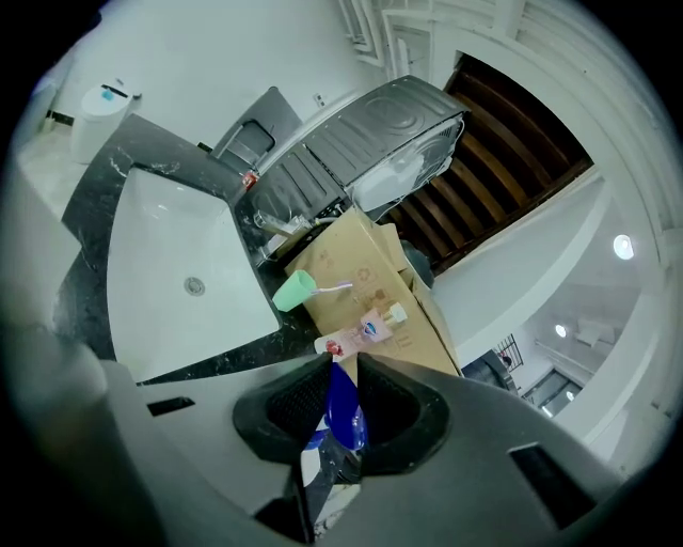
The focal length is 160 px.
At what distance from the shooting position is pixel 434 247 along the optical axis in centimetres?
203.3

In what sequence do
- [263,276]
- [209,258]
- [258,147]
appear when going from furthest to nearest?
[258,147] > [263,276] > [209,258]

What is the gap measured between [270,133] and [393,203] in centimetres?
183.8

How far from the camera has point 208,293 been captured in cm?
24.1

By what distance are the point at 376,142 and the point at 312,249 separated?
64.4 centimetres

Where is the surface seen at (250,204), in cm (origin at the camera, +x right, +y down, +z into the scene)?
(-34.8, -25.4, 52.2)

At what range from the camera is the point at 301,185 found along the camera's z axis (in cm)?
76.5

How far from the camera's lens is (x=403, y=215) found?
7.243 ft

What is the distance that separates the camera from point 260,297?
34.6cm

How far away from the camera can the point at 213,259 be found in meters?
0.295

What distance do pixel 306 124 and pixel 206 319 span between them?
103.01 inches

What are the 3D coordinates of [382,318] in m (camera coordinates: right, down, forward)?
(0.081, 0.097, 0.328)

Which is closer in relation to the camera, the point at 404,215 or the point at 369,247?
the point at 369,247

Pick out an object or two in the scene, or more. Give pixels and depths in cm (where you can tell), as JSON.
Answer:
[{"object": "green cup", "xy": [295, 291], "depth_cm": 34.2}, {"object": "blue bottle", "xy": [343, 412]}, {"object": "pink bottle", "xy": [366, 329], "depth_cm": 33.0}, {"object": "cardboard box", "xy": [353, 262], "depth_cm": 39.5}]

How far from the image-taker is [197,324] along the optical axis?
0.632 ft

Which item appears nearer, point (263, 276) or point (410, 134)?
point (263, 276)

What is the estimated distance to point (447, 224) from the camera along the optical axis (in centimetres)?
177.0

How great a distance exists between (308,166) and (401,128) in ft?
1.678
